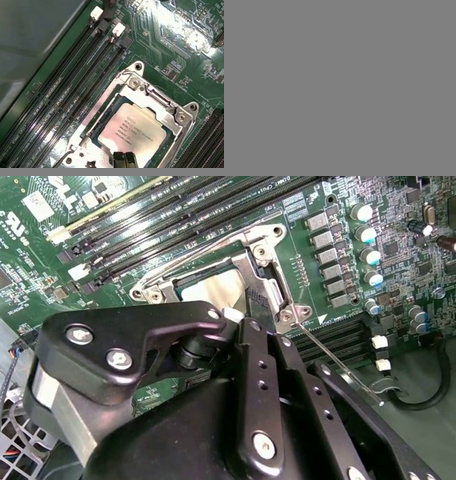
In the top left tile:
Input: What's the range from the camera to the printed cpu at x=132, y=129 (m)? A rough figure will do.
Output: 0.18 m
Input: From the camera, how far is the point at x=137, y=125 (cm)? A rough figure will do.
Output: 18 cm
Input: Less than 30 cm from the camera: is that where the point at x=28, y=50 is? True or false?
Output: true
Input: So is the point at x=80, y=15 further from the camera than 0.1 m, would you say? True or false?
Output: true
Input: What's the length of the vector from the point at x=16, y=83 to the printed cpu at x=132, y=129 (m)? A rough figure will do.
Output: 0.10 m
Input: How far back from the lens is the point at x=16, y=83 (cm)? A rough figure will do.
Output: 18 cm
